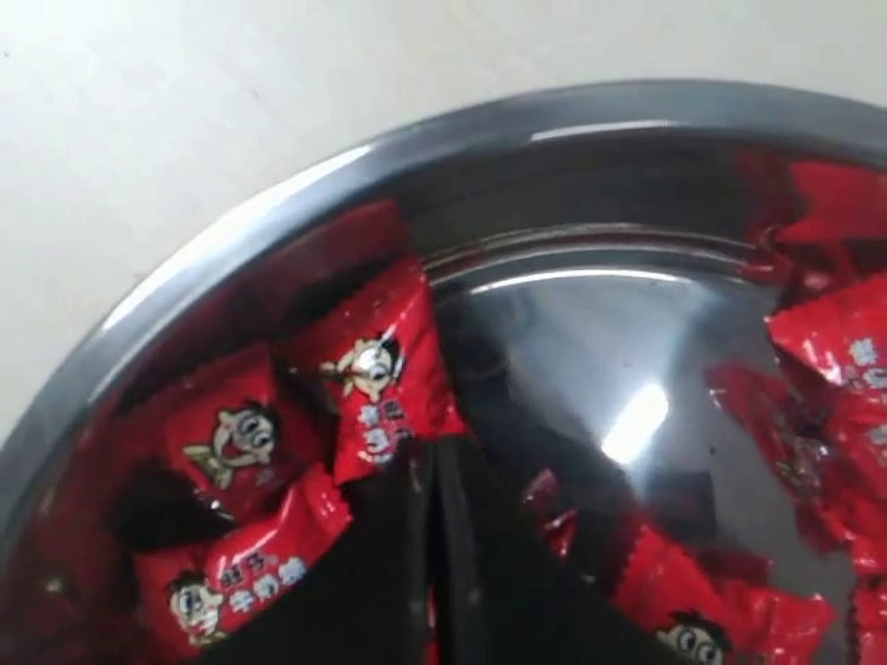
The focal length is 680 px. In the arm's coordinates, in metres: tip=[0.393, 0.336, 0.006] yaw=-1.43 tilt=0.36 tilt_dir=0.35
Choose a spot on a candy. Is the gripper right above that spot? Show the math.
Candy: at (374, 352)
Where the gripper would land: (444, 462)
Gap right in the image ≈ -0.011 m
Gap up in the image ≈ 0.024 m
Image right, in the arm's axes = (cos(yaw), sin(yaw)) = (cos(-1.43), sin(-1.43)) = (0.140, -0.990)
Image up, in the arm's axes = (-sin(yaw), cos(yaw)) = (0.990, 0.140)
Move = gap right × image right + gap up × image up = -0.011 × (0.140, -0.990) + 0.024 × (0.990, 0.140) = (0.022, 0.014) m
New position = tip + move = (0.393, 0.336) + (0.022, 0.014) = (0.415, 0.350) m
Distance to move = √(0.022² + 0.014²) = 0.026 m
Lined up (within 0.02 m)? 0.026 ≥ 0.02, so no
